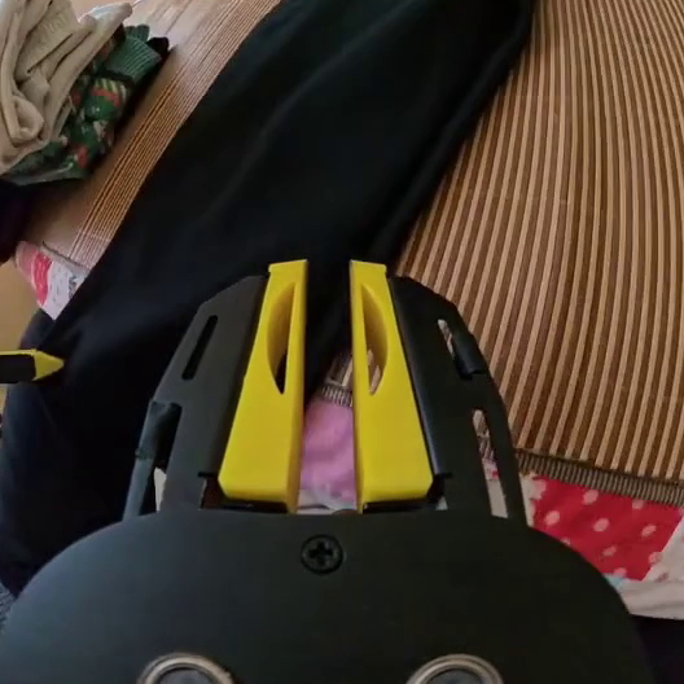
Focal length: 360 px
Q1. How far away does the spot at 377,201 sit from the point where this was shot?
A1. About 197mm

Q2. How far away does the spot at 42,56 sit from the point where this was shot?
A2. About 260mm

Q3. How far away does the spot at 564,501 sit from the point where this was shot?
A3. About 147mm

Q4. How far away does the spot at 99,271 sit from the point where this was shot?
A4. About 301mm

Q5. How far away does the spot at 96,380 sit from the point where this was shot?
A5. About 263mm

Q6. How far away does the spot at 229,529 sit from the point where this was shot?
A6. About 52mm

